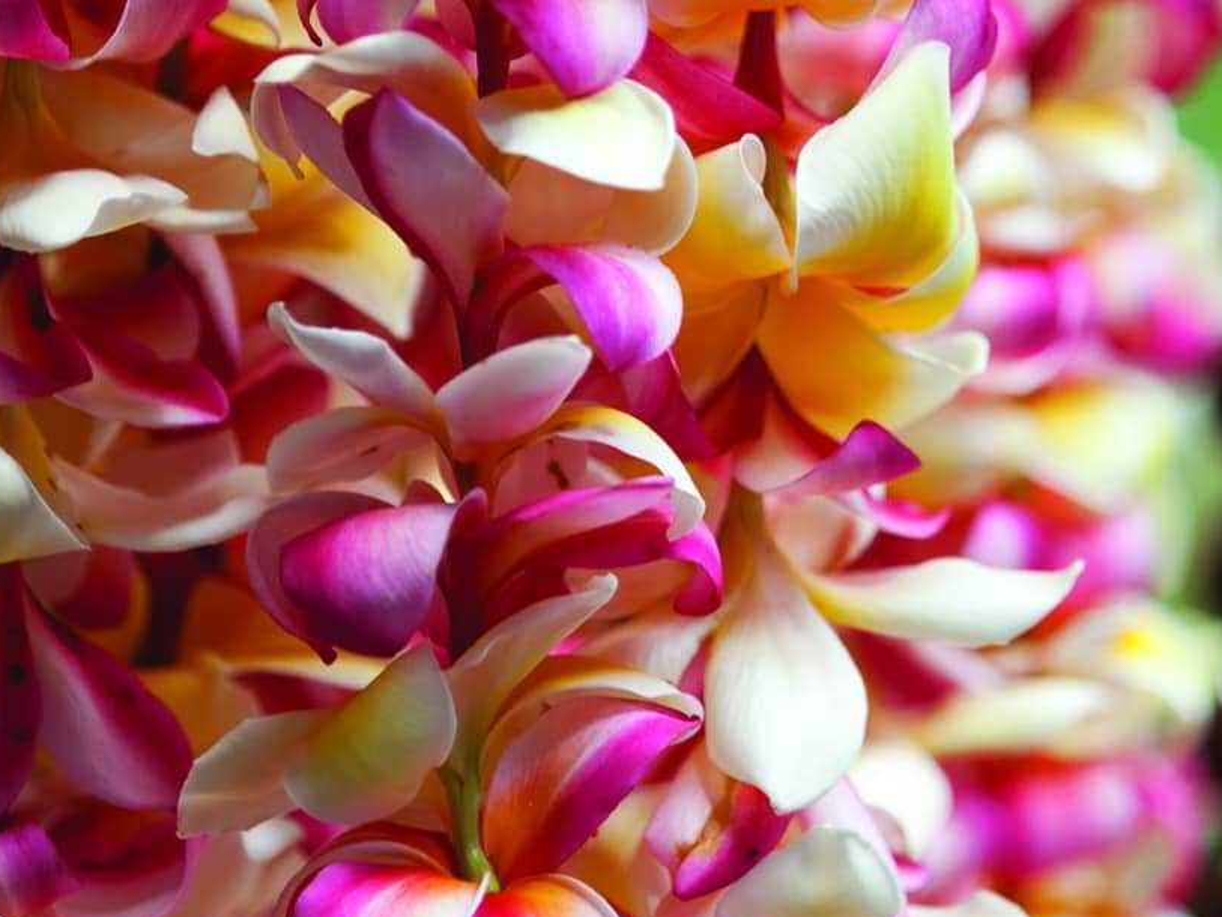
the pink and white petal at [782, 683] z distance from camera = 19.7 inches.
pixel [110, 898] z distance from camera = 20.0 inches.
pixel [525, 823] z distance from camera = 19.3 inches.
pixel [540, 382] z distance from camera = 18.8 inches.
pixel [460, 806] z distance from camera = 19.1 inches.
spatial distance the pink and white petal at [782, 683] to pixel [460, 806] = 1.6 inches.
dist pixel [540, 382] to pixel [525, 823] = 2.1 inches.
